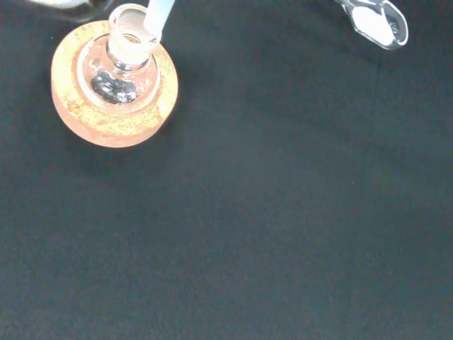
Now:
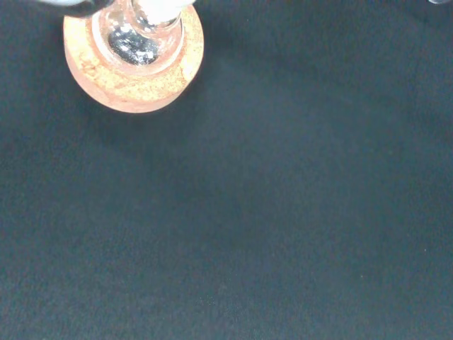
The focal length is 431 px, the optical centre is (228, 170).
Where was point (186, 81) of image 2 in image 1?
[162, 118]
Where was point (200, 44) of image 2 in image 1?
[174, 86]
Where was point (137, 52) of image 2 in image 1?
[118, 93]
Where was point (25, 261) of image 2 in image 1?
[10, 286]
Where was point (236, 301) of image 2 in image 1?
[211, 324]
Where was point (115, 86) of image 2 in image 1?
[97, 123]
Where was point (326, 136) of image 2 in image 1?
[293, 168]
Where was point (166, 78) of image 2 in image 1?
[144, 115]
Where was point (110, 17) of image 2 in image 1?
[92, 63]
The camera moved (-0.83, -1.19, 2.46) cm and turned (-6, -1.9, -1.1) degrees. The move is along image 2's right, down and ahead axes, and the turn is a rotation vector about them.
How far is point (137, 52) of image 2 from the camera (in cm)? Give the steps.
In image 1: (118, 93)
Lens distortion: small
With the camera's turn undone = (118, 93) rotated by (6, 1.9, 1.1) degrees = (133, 44)
Parallax in y = 44 - 52 = -8 px, too small to triangulate
Depth by eye: about 23.7 cm
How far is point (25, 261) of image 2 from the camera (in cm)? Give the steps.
In image 1: (10, 286)
Lens distortion: small
With the camera's turn undone = (10, 286) rotated by (6, 1.9, 1.1) degrees = (30, 233)
Parallax in y = 233 - 261 = -28 px
Pixels from centre = 233 - 170 = 63 px
Depth = (focal length * move down - pixels from centre * move ahead) / parallax = (431 * (-1.19) - 63 * 2.46) / (-28) = (-512.89 - 154.98) / (-28) = -667.87 / (-28) = 23.9 cm
